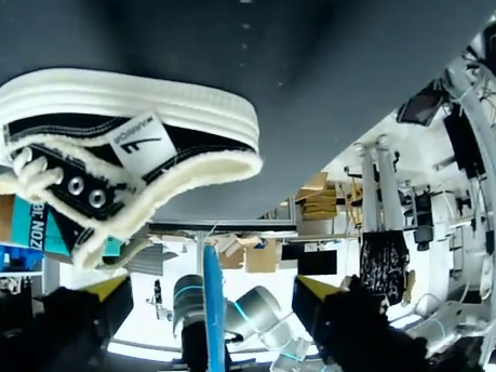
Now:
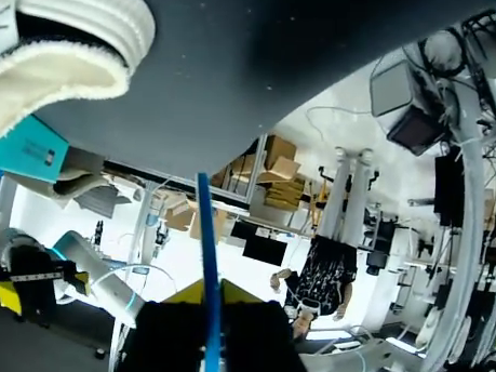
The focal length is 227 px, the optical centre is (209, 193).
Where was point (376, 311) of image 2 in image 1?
[438, 284]
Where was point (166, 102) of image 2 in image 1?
hidden
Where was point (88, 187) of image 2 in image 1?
[134, 251]
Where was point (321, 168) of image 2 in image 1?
[346, 168]
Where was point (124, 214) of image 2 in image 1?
[175, 268]
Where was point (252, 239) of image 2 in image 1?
[303, 257]
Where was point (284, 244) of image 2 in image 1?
[334, 252]
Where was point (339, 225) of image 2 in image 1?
[380, 215]
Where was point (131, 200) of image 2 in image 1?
[178, 254]
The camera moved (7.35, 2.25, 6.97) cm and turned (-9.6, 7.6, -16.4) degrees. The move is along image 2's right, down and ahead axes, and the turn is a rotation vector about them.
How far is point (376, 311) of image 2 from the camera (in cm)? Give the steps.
Match in image 1: (438, 284)
Lens distortion: too large to triangulate
Depth by eye ≈ 325.6 cm
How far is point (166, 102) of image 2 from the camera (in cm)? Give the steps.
Match in image 1: hidden, so can't triangulate
Depth by eye ≈ 23.0 cm
